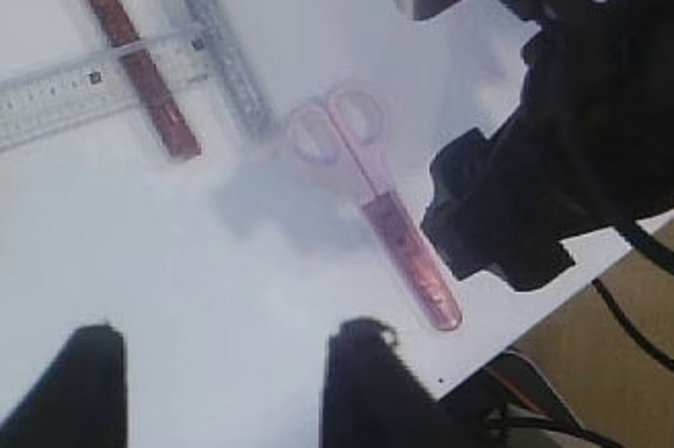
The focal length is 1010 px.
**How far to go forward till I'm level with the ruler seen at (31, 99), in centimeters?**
33.0

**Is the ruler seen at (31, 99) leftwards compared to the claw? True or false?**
true

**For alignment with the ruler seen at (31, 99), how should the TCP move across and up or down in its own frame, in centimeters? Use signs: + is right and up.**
(-8.5, -7.9)

